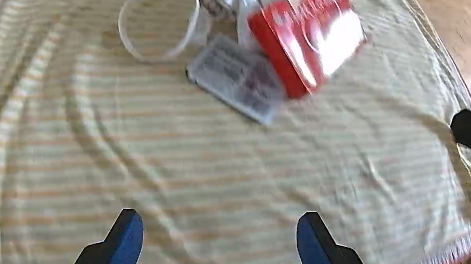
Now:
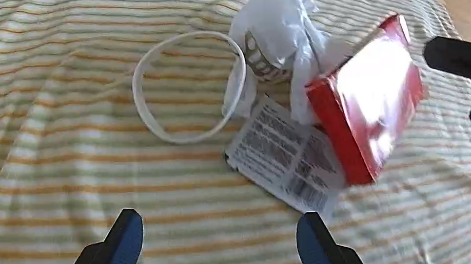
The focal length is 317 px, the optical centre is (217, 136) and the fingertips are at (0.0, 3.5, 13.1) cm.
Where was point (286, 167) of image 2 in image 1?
[235, 82]
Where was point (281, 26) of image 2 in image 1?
out of view
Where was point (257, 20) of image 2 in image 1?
out of view
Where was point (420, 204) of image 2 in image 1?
[363, 124]
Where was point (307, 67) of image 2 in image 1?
[250, 9]
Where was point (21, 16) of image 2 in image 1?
out of view
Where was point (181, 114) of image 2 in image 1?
[154, 44]
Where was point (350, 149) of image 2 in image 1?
[288, 71]
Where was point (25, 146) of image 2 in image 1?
[36, 67]
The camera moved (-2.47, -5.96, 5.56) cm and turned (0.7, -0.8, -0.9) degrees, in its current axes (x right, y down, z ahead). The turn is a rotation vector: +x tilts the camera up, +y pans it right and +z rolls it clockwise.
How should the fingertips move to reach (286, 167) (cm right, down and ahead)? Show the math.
Match in image 1: (235, 82)
Lens distortion: small
With the camera's turn undone = (235, 82) rotated by (-0.7, 0.8, 0.9) degrees = (240, 86)
Parallax in y = 86 - 167 = -81 px
Pixels from centre = 86 - 136 = -50 px
Depth = (focal length × move down - pixels from centre × move ahead) / parallax = (317 × (-5.96) - (-50) × 5.56) / (-81) = (-1889.32 - (-278)) / (-81) = -1611.32 / (-81) = 19.9 cm
Right of the camera = (x - centre x) × depth / focal length = (286 - 217) × 19.9 / 317 = 4.3 cm
Down from the camera = (y - centre y) × depth / focal length = (167 - 136) × 19.9 / 317 = 1.9 cm
From the fingertips = (right, down, depth) - fingertips = (4.3, 1.9, 19.9) - (0.0, 3.5, 13.1) = (4.3, -1.6, 6.8) cm
Would closing now pinch that exact spot? no
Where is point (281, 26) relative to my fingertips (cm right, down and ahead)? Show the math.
Match in image 1: out of view, so can't triangulate
Depth ≈ 16.6 cm
Right of the camera ≈ 3.6 cm
Down from the camera ≈ -6.1 cm
From the fingertips = (right, down, depth) - fingertips = (3.6, -6.1, 16.6) - (0.0, 3.5, 13.1) = (3.6, -9.6, 3.5) cm
Would closing now pinch that exact spot? no
